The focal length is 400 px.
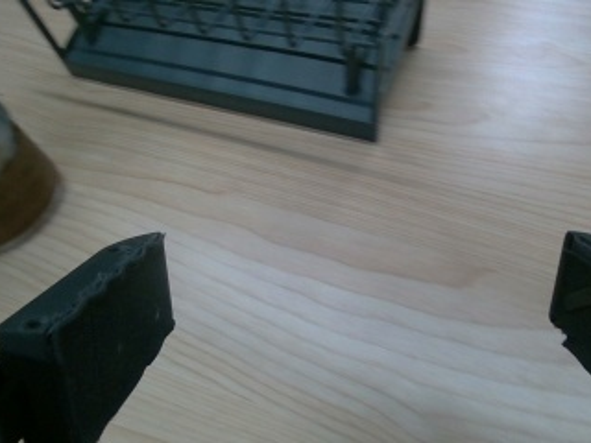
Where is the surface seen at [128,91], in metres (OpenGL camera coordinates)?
(-0.110, 0.087, -0.275)

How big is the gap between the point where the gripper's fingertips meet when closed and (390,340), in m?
0.065

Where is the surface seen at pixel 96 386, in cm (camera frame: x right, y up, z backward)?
(-3.1, -2.6, -6.6)

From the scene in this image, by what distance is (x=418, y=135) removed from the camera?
0.703 feet

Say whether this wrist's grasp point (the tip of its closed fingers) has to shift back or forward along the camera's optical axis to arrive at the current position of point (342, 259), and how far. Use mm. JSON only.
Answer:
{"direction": "forward", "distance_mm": 69}

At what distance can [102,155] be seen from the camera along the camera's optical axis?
0.244m

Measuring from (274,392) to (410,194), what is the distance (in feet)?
0.358

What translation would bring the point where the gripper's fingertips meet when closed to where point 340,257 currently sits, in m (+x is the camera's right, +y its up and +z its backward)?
(0.003, -0.010, -0.070)

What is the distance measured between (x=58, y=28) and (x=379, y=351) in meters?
0.362

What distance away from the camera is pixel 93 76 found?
0.935ft

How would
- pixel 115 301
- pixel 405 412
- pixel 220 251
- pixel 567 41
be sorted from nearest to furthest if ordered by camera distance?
pixel 115 301 → pixel 405 412 → pixel 220 251 → pixel 567 41

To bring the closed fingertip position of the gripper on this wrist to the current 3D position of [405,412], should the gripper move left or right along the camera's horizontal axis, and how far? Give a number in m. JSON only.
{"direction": "right", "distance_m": 0.022}

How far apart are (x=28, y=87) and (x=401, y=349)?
307 mm

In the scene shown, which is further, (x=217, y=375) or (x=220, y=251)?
(x=220, y=251)

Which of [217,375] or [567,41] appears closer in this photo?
[217,375]

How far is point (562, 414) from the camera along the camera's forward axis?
133mm

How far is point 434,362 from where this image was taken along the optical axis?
0.491 ft

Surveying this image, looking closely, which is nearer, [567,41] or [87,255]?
[87,255]

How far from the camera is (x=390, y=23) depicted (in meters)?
0.204

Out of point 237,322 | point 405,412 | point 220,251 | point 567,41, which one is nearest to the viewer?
point 405,412

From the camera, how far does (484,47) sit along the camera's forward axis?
0.247 meters

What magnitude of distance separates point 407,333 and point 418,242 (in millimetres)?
42

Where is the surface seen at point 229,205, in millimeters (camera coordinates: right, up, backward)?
(-33, 8, -208)

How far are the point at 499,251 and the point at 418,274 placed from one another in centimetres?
3.7

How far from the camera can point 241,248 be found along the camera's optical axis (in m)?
0.193

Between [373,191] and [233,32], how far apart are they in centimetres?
14.1

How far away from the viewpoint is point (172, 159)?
0.765 feet
